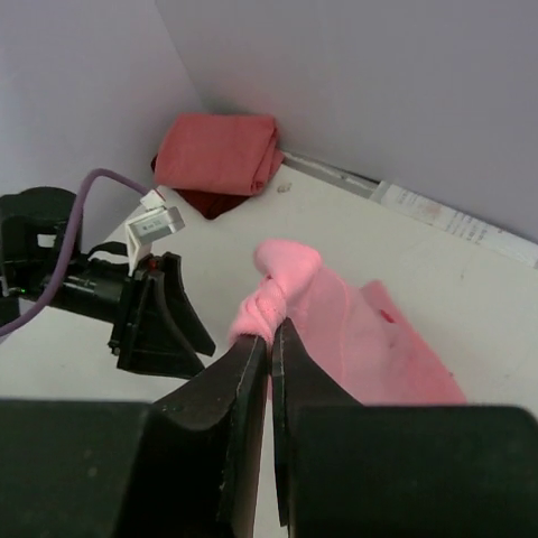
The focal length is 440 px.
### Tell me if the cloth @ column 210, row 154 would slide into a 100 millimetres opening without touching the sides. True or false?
false

